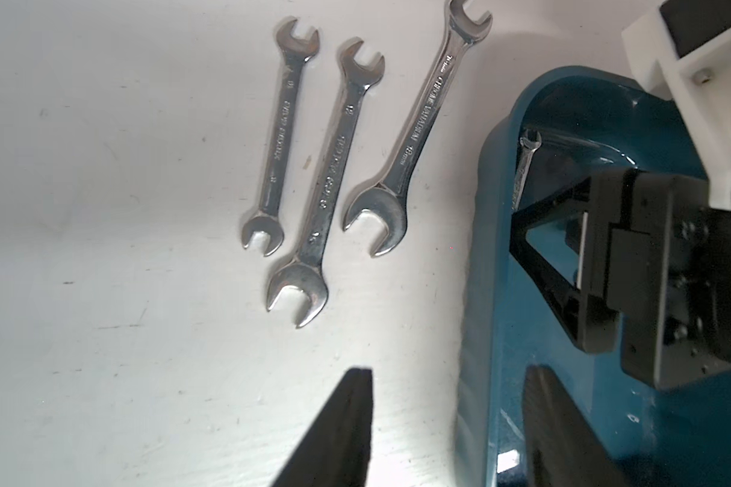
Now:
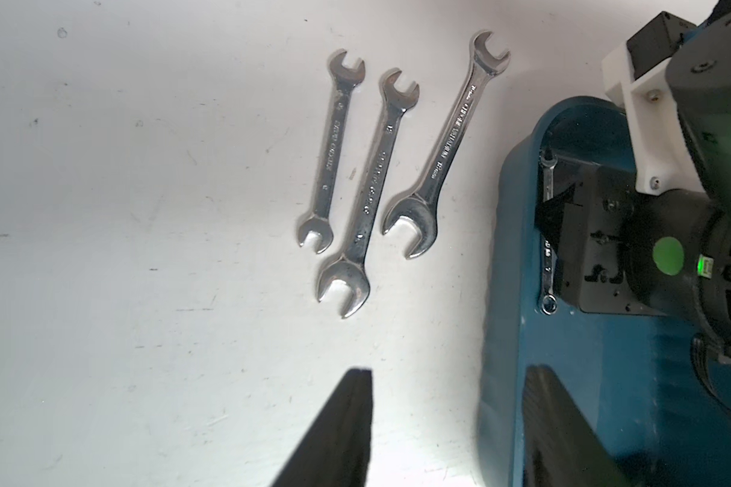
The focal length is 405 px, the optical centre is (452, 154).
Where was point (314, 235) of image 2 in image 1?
[261, 235]
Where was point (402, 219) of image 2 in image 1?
[366, 212]
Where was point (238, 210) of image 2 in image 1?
[170, 209]
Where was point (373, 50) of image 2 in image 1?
[329, 18]
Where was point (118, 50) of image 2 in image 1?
[14, 25]
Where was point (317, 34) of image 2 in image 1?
[261, 0]
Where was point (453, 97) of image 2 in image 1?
[425, 70]
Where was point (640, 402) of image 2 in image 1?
[637, 401]
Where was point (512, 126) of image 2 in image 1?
[495, 101]
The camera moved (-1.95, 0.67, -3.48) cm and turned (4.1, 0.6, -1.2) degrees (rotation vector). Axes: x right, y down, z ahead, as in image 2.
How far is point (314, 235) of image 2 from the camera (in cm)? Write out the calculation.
Match in image 1: (261, 235)
Lens distortion: small
Without the rotation = (261, 235) rotated by (-4.1, -0.6, 1.2) degrees = (251, 262)
Shift in x = 251 - 314 = -63 px
Pixels from centre = 251 - 452 = -201 px
Depth = (focal length * move right - pixels from centre * move ahead) / shift = (405 * (-1.95) - (-201) * (-3.48)) / (-63) = (-789.75 - 699.48) / (-63) = -1489.23 / (-63) = 23.6 cm
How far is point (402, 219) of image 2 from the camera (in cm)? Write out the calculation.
Match in image 1: (366, 212)
Lens distortion: small
Without the rotation = (366, 212) rotated by (-4.1, -0.6, 1.2) degrees = (359, 240)
Shift in x = 359 - 402 = -43 px
Pixels from centre = 359 - 452 = -93 px
Depth = (focal length * move right - pixels from centre * move ahead) / shift = (405 * (-1.95) - (-93) * (-3.48)) / (-43) = (-789.75 - 323.64) / (-43) = -1113.39 / (-43) = 25.9 cm
